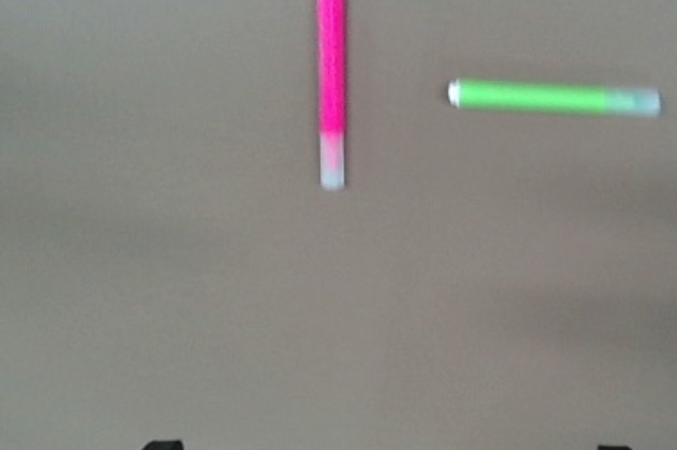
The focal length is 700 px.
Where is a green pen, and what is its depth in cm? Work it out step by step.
Pixel: (465, 90)
Opposite edges: (448, 93), (659, 103)
Size in the image = √((659 - 448)² + (103 - 93)²) = 211 px
Actual size ≈ 13.5 cm
Distance from the camera = focal length · actual size / size in the image = 700 · 13.5 / 211 = 44.8 cm
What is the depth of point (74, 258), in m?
0.498
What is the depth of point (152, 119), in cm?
46.5
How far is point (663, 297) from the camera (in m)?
0.487
